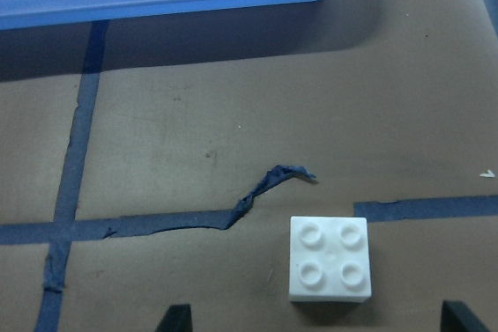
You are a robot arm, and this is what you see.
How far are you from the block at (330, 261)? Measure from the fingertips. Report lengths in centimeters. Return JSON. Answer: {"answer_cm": 2.1}
